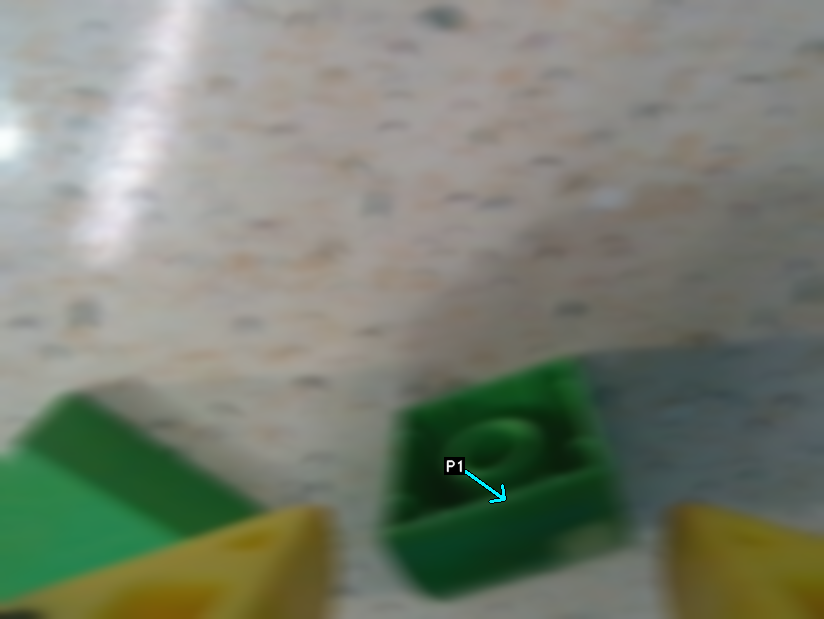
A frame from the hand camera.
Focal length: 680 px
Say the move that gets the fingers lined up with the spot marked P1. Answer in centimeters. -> right: 0.1 centimetres / up: 0.8 centimetres
